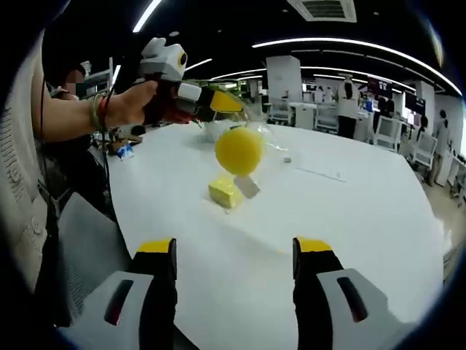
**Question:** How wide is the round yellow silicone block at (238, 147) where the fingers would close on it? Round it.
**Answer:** It's about 7 centimeters across.

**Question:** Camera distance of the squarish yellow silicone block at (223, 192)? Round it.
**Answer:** 39 centimeters.

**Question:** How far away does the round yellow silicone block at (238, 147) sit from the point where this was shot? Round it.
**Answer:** Around 23 centimeters.

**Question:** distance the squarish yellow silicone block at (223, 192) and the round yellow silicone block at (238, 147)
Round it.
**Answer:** 18 centimeters or so.

